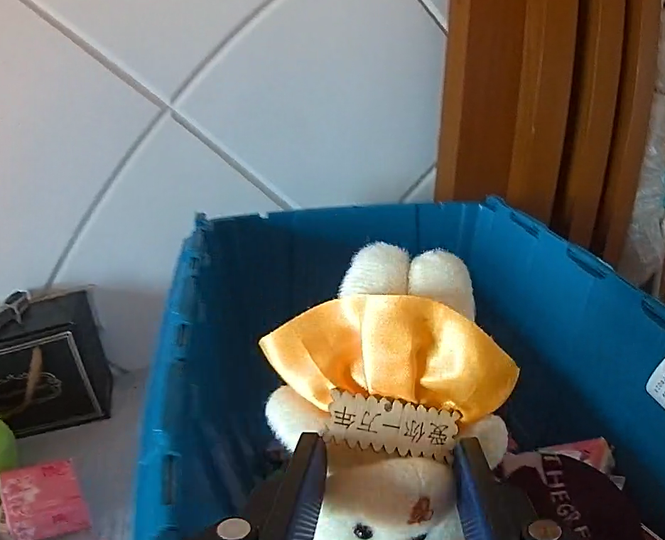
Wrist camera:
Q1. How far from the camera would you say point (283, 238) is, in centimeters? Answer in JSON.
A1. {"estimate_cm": 54.4}

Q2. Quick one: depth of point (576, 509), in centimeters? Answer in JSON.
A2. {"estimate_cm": 25.5}

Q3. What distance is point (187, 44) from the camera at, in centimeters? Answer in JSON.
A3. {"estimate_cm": 56.6}

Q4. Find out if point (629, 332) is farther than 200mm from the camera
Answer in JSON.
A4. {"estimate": true}

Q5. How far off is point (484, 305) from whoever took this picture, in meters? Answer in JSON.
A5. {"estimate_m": 0.576}

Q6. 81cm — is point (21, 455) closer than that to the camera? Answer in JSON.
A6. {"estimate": true}

